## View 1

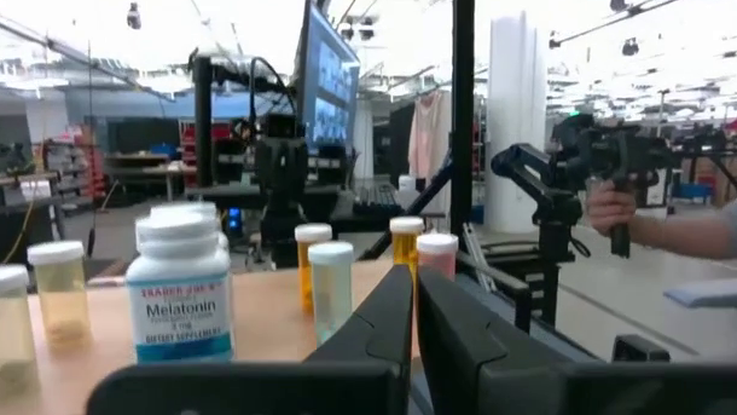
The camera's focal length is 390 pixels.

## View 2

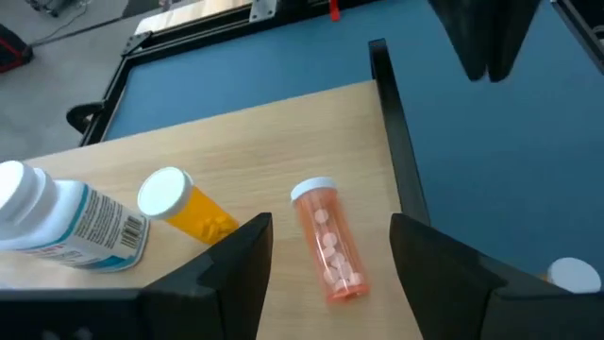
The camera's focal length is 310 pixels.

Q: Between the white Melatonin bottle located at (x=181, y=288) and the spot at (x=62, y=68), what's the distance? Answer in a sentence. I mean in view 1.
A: The distance separating the white Melatonin bottle located at (x=181, y=288) and the spot at (x=62, y=68) is roughly 5.15 meters.
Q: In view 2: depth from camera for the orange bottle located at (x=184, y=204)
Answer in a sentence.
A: The orange bottle located at (x=184, y=204) appears at a camera distance of 0.14 meters.
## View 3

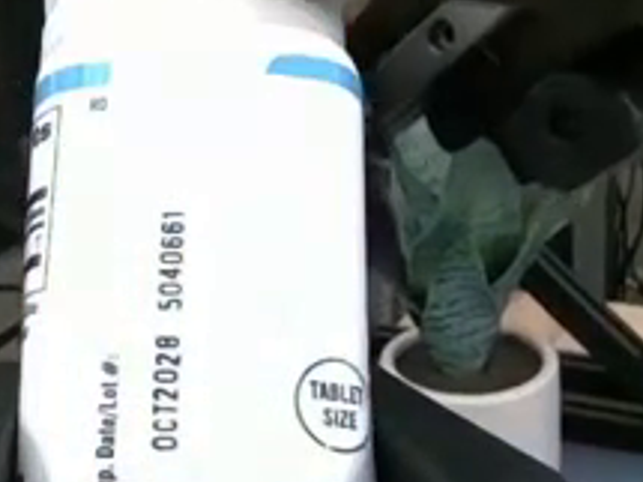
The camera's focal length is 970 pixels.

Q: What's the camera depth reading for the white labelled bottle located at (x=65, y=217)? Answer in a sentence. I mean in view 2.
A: The depth at the white labelled bottle located at (x=65, y=217) is 0.15 meters.
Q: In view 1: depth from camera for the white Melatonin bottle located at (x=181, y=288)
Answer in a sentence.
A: The depth of the white Melatonin bottle located at (x=181, y=288) is 0.23 meters.
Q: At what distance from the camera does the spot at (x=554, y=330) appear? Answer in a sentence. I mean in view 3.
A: The camera is separated from the spot at (x=554, y=330) by 0.68 meters.
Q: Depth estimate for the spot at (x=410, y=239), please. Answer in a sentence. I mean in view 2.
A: By my estimate, the spot at (x=410, y=239) is 0.09 meters from the camera.
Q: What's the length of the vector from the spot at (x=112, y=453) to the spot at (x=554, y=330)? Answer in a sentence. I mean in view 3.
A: The 3D distance between the spot at (x=112, y=453) and the spot at (x=554, y=330) comes to 0.62 meters.
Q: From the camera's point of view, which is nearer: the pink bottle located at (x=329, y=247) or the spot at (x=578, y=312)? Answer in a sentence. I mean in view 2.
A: From the camera's viewpoint, the closer of the pink bottle located at (x=329, y=247) and the spot at (x=578, y=312) is the spot at (x=578, y=312).
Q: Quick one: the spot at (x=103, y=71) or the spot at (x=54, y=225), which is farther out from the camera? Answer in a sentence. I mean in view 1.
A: Of the spot at (x=54, y=225) and the spot at (x=103, y=71), the more remote from the camera is the spot at (x=103, y=71).
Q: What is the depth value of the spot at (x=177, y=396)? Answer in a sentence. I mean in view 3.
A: The distance between the camera and the spot at (x=177, y=396) comes out to 0.09 meters.
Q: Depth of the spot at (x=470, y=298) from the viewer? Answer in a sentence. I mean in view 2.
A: From the lens, the spot at (x=470, y=298) is about 0.06 meters away.
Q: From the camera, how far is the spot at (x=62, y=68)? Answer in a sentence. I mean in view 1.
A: The distance from the camera to the spot at (x=62, y=68) is 4.09 meters.
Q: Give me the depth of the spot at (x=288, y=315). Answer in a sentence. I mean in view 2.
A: The depth of the spot at (x=288, y=315) is 0.15 meters.
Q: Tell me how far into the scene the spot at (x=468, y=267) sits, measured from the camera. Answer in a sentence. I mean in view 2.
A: From where the picture was taken, the spot at (x=468, y=267) is about 0.07 meters away.
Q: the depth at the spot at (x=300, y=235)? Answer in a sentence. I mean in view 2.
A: The spot at (x=300, y=235) lies at roughly 0.17 meters from the camera.
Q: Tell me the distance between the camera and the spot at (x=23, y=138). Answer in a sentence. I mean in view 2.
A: In camera coordinates, the spot at (x=23, y=138) has a depth of 2.27 meters.
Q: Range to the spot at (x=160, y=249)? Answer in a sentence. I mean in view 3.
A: By my estimate, the spot at (x=160, y=249) is 0.09 meters from the camera.
